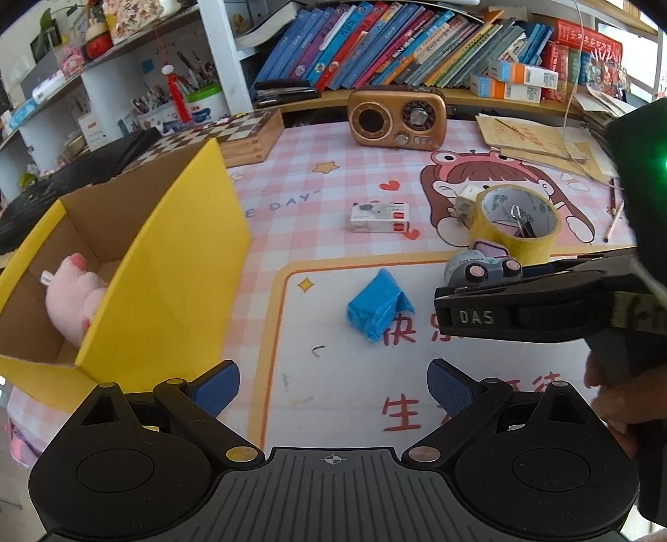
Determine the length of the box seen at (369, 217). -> 5.5 cm
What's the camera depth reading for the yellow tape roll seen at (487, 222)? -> 22.6 cm
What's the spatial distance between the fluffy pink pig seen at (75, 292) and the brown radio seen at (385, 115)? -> 41.6 cm
